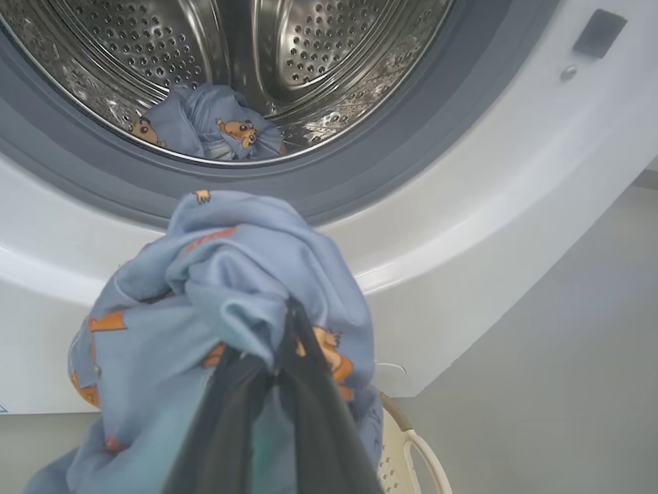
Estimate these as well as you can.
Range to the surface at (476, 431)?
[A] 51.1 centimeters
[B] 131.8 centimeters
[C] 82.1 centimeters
[A]
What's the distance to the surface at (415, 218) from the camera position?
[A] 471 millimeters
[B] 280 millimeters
[B]
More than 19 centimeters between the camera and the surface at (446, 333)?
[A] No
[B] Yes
[B]
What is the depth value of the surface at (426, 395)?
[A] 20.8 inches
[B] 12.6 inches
[A]
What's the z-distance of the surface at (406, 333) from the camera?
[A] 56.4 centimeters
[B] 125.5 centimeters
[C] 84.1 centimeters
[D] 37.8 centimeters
[D]
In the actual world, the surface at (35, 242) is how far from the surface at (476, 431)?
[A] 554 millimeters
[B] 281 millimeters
[A]
